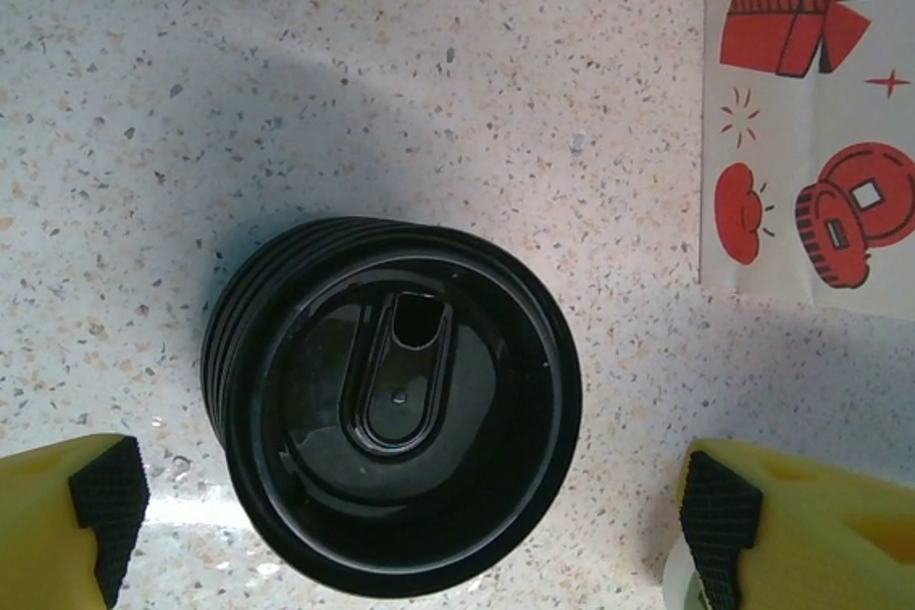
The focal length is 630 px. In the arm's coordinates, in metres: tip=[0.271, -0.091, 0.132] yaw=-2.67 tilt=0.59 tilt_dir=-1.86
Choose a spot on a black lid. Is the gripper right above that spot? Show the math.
Black lid: at (392, 383)
Where the gripper would land: (297, 365)
Gap right in the image ≈ 0.026 m
Gap up in the image ≈ -0.008 m
Image right, in the arm's axes = (cos(yaw), sin(yaw)) = (cos(-2.67), sin(-2.67)) = (-0.891, -0.454)
Image up, in the arm's axes = (-sin(yaw), cos(yaw)) = (0.454, -0.891)
Move = gap right × image right + gap up × image up = 0.026 × (-0.891, -0.454) + (-0.008) × (0.454, -0.891) = (-0.027, -0.005) m
New position = tip + move = (0.271, -0.091) + (-0.027, -0.005) = (0.244, -0.096) m
Length of the move = √((-0.027)² + (-0.005)²) = 0.027 m
Lined up (within 0.02 m)? 0.027 ≥ 0.02, so no
